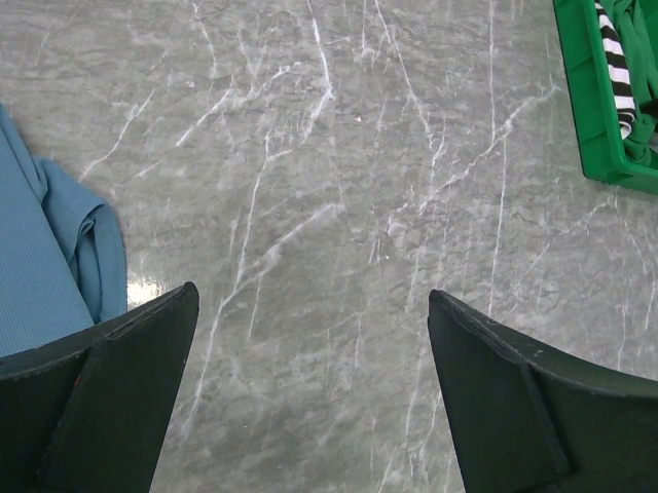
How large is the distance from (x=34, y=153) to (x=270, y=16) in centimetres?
27.3

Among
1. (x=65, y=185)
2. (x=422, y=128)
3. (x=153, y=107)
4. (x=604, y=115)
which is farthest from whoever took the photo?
(x=604, y=115)

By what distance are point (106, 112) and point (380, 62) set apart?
30.7 cm

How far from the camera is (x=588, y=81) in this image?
22.90 inches

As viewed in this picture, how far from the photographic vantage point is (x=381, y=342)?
39.3 centimetres

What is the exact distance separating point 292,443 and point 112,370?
284mm

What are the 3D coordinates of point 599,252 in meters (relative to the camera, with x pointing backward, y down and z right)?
(-0.553, 0.004, 0.378)

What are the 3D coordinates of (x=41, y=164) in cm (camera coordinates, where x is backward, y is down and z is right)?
(-29.0, -6.1, -20.8)

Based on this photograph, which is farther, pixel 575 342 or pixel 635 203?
pixel 635 203

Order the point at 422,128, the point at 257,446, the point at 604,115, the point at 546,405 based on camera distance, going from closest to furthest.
the point at 546,405 < the point at 257,446 < the point at 422,128 < the point at 604,115

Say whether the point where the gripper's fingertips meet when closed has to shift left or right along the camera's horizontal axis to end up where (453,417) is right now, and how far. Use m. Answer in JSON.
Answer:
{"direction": "right", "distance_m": 0.044}

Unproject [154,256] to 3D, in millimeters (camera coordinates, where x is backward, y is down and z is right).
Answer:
(-333, 6, -143)

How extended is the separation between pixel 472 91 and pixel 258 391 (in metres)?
0.455

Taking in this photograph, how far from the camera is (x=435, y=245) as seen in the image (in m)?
0.446

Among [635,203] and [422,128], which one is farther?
[635,203]

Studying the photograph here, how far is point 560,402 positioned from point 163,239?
32.7 cm

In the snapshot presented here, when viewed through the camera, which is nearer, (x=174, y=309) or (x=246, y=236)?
(x=174, y=309)

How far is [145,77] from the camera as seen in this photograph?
0.365m

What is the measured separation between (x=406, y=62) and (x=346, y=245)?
258mm

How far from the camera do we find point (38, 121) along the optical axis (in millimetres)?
323

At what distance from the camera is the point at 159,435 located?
11.9 cm

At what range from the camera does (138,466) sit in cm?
10.5

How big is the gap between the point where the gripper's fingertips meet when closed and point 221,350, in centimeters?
21.4

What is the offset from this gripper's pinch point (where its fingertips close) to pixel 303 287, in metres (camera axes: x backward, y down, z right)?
(-0.227, 0.018, -0.016)

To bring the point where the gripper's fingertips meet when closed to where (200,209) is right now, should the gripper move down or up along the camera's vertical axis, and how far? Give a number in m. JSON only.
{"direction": "up", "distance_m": 0.053}

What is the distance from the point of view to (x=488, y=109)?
534 millimetres

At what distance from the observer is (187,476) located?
30.5 cm
